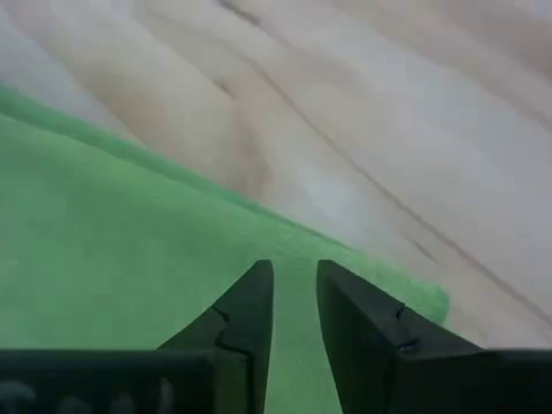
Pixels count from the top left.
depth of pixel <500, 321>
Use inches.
Pixel <500, 321> sits 5.5 inches from the camera.
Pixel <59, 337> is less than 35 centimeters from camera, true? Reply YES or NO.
YES
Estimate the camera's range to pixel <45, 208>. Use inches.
Pixel <45, 208> sits 6.7 inches from the camera.
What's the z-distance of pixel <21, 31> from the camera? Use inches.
From the lens, pixel <21, 31> is about 8.1 inches away.
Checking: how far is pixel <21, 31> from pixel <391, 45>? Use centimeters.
The distance from pixel <21, 31> to pixel <391, 45> is 20.3 centimeters.
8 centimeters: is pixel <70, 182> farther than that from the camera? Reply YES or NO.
YES
